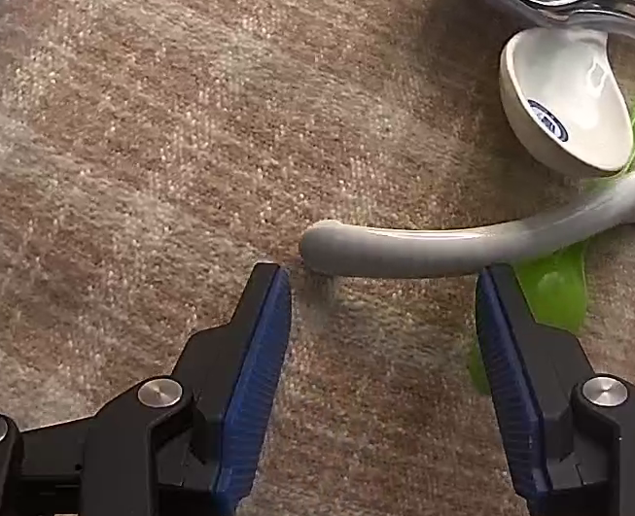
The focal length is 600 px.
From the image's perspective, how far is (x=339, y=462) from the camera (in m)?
0.13

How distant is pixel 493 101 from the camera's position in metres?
0.15

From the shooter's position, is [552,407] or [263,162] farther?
[263,162]

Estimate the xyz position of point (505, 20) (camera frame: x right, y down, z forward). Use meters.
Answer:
(0.054, -0.068, 0.157)

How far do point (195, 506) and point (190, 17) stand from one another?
0.368ft

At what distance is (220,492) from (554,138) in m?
0.10

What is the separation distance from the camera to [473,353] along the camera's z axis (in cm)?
13.7

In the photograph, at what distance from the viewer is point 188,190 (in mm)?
130

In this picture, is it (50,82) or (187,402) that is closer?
(187,402)

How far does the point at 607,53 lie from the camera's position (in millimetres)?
163

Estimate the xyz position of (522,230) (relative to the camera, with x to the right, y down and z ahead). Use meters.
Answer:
(0.047, -0.005, 0.131)

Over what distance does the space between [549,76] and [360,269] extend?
7.3 cm

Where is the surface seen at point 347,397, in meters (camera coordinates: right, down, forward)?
(0.006, 0.031, 0.130)

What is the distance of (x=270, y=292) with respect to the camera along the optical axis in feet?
0.36

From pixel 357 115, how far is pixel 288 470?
8.5cm

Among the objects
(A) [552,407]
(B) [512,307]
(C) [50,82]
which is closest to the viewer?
(A) [552,407]

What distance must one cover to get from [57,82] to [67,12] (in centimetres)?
1.9

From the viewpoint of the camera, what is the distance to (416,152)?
0.470ft

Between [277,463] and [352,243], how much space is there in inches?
2.01

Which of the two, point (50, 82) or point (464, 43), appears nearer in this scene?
point (50, 82)

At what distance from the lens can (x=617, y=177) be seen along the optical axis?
0.470 ft

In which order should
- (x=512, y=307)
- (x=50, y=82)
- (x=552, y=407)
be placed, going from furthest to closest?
(x=50, y=82) → (x=512, y=307) → (x=552, y=407)

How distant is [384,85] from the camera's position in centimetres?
14.5
